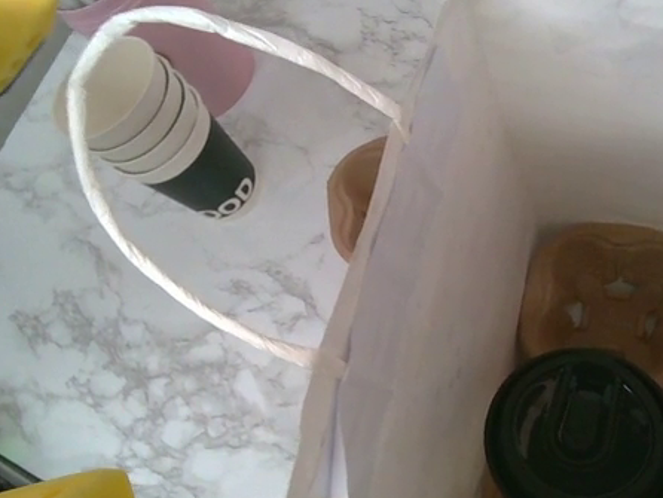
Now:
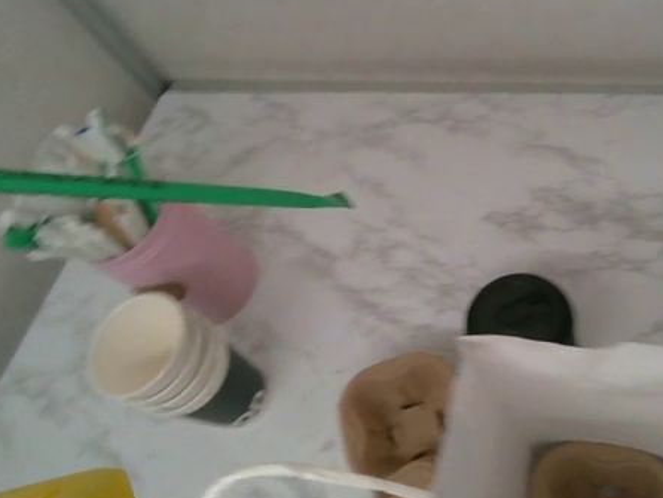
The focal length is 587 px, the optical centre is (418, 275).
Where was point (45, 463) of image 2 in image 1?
[27, 254]
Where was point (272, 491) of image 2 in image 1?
[256, 284]
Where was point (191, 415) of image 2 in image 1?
[164, 187]
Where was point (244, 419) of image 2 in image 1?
[228, 208]
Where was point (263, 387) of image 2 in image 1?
[251, 178]
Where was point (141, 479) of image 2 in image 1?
[122, 270]
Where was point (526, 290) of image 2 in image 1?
hidden
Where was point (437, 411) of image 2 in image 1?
hidden
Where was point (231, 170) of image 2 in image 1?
out of view
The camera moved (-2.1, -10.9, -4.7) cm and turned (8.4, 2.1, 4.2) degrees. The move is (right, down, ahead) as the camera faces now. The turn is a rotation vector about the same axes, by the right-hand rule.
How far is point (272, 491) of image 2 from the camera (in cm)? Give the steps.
Match in image 1: (256, 284)
Lens distortion: small
Without the rotation = (256, 284) rotated by (-8.4, -2.1, -4.2) degrees = (234, 384)
Shift in y = 384 - 491 = -107 px
Pixels from centre = 384 - 275 = 109 px
Depth = (focal length * move down - pixels from centre * move ahead) / shift = (587 * (-10.9) - 109 * (-4.7)) / (-107) = (-6398.3 - (-512.3)) / (-107) = -5886 / (-107) = 55.0 cm
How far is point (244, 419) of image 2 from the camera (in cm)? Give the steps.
Match in image 1: (228, 208)
Lens distortion: small
Without the rotation = (228, 208) rotated by (-8.4, -2.1, -4.2) degrees = (203, 309)
Shift in y = 309 - 419 = -110 px
Pixels from centre = 309 - 275 = 34 px
Depth = (focal length * move down - pixels from centre * move ahead) / shift = (587 * (-10.9) - 34 * (-4.7)) / (-110) = (-6398.3 - (-159.8)) / (-110) = -6238.5 / (-110) = 56.7 cm
